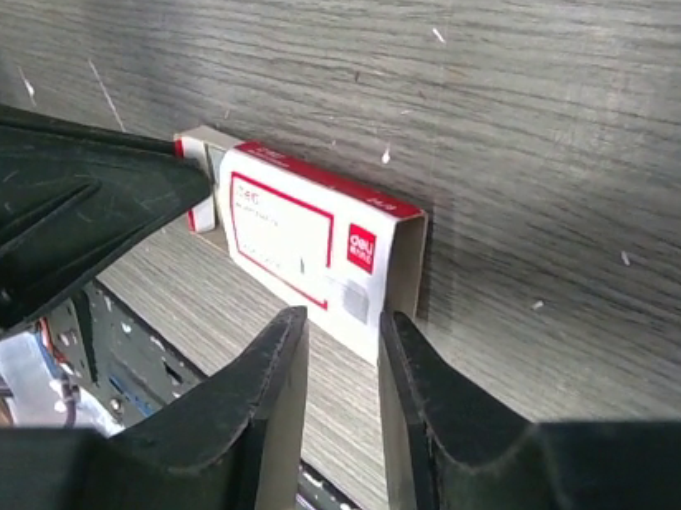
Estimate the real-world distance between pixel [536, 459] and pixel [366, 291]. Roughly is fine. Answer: 0.12 m.
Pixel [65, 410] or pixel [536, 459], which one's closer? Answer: Pixel [536, 459].
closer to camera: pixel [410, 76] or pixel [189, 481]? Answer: Pixel [189, 481].
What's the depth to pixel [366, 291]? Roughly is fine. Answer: 0.15 m.
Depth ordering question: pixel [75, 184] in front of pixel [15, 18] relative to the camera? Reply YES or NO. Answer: YES.
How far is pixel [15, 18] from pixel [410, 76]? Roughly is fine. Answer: 0.27 m.
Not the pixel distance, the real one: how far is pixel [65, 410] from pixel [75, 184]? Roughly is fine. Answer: 0.36 m.
